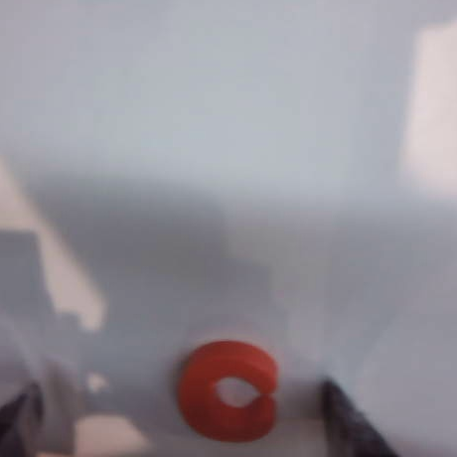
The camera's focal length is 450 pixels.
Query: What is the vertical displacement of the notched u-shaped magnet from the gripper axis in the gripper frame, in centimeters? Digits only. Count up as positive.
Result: 0.5
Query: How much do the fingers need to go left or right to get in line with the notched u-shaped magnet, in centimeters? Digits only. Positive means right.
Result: 0.7
